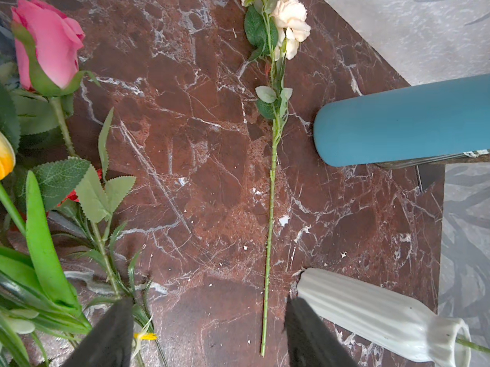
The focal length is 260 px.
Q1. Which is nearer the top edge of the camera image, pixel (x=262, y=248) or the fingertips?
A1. pixel (x=262, y=248)

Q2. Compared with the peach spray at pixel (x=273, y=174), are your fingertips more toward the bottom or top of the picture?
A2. bottom

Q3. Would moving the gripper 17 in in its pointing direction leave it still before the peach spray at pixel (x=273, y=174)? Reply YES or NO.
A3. NO

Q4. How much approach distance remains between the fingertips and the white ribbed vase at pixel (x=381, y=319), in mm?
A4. 126 mm

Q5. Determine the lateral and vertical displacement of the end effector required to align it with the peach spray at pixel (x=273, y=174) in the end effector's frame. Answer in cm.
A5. right by 9.0 cm / down by 9.4 cm

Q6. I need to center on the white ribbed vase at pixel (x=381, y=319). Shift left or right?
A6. right

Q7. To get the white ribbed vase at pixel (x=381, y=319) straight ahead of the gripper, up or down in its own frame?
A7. down

